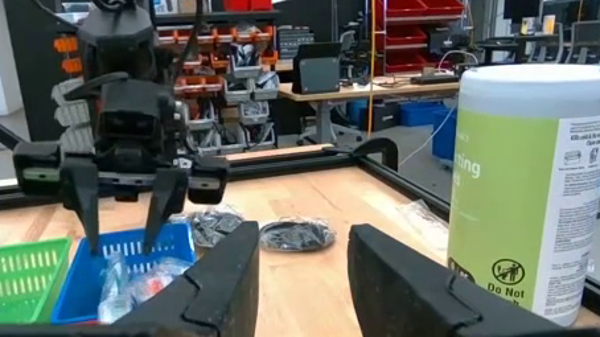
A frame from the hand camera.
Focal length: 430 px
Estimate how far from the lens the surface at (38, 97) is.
332.4 centimeters

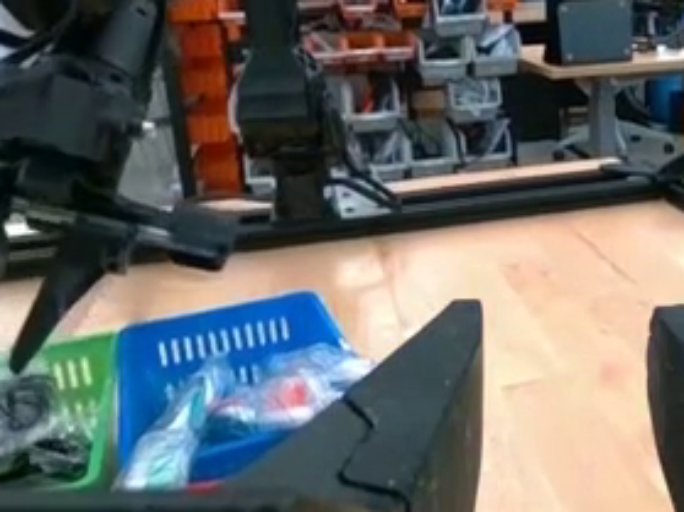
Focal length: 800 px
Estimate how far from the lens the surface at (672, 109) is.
324.7 centimeters

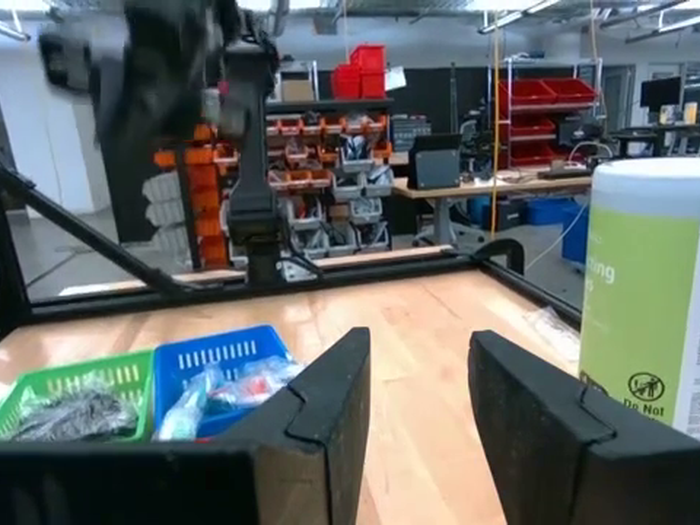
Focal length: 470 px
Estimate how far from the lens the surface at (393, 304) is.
66.5 centimeters

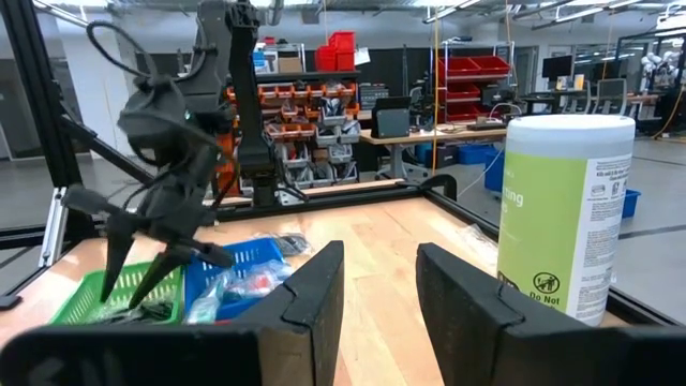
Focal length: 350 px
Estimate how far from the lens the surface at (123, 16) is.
410.0 centimeters

